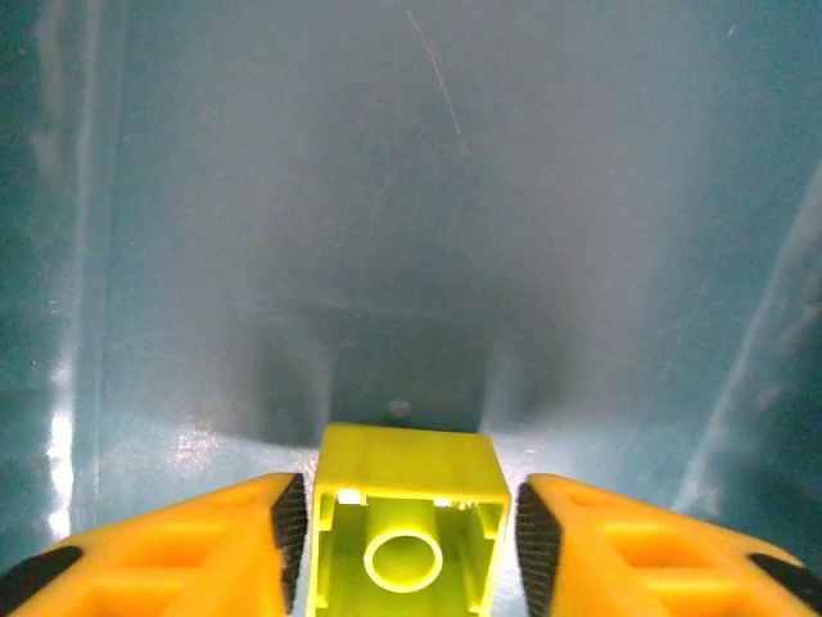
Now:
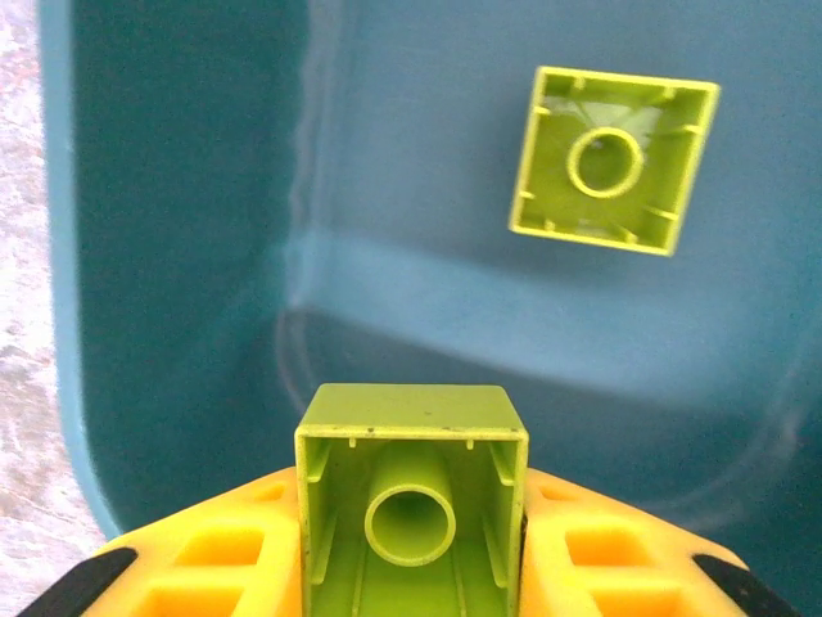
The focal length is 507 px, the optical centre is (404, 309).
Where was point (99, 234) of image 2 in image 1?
out of view
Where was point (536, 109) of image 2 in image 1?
[318, 521]
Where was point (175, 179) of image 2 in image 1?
out of view
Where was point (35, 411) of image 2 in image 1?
out of view
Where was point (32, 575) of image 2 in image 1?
out of view
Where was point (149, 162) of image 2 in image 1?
out of view
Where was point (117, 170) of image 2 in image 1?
out of view
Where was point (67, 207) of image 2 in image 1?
out of view
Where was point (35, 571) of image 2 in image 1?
out of view
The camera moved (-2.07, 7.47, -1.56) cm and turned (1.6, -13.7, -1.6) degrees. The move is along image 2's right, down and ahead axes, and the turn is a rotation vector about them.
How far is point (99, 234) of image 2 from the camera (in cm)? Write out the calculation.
In image 1: out of view, so can't triangulate
Depth ~ 8.2 cm
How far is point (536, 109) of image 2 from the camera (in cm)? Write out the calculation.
In image 1: (318, 521)
Lens distortion: small
With the camera's turn undone = (318, 521) rotated by (-1.6, 13.7, 1.6) degrees = (434, 534)
Parallax in y = 534 - 109 = 425 px
Pixels from centre = 534 - 309 = 225 px
Depth = (focal length * move down - pixels from centre * move ahead) / parallax = (507 * 7.47 - 225 * (-1.56)) / 425 = (3787.29 - (-351)) / 425 = 4138.29 / 425 = 9.7 cm
